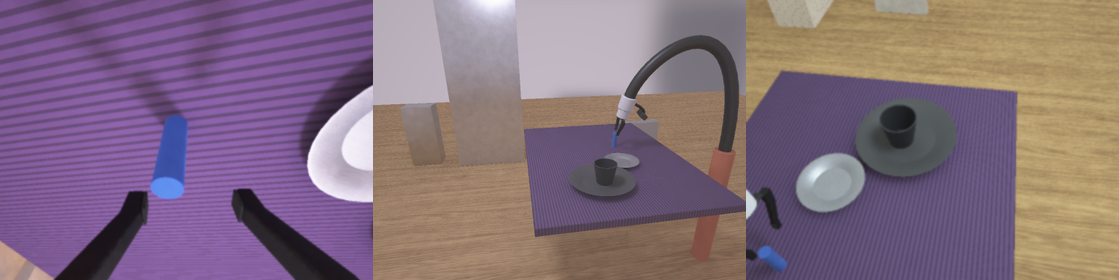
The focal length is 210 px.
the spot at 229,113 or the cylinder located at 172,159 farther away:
the spot at 229,113
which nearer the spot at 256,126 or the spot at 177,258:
the spot at 256,126
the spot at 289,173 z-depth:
9.0 inches
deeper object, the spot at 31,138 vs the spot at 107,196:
the spot at 107,196
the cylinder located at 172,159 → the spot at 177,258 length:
11.9 inches
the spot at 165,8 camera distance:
5.4 inches
